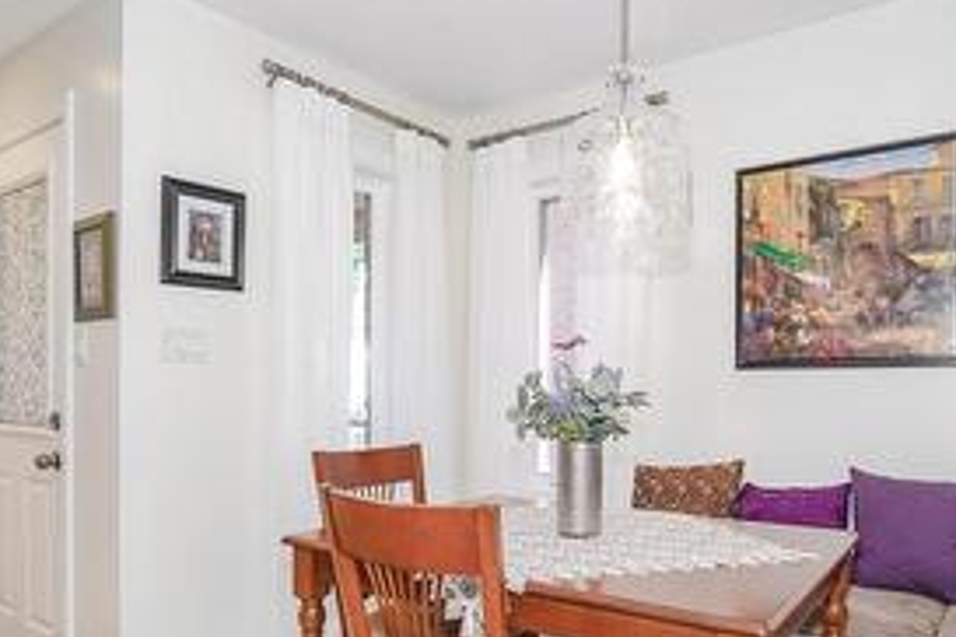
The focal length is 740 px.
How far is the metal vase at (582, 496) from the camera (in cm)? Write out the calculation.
Opposite edges: (579, 441), (579, 538)
True size ~ 26.0 cm
Size in the image = 538 - 441 = 97 px
Depth = focal length * true size / size in the image = 740 * 26.0 / 97 = 198.4 cm
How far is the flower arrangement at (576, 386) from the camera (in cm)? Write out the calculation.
Opposite edges: (531, 368), (618, 440)
True size ~ 29.2 cm
Size in the image = sqrt((618 - 531)**2 + (440 - 368)**2) = 113 px
Depth = focal length * true size / size in the image = 740 * 29.2 / 113 = 191.2 cm
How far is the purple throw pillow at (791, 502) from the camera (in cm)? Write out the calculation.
Opposite edges: (732, 505), (850, 505)
True size ~ 40.5 cm
Size in the image = 850 - 732 = 118 px
Depth = focal length * true size / size in the image = 740 * 40.5 / 118 = 254.0 cm
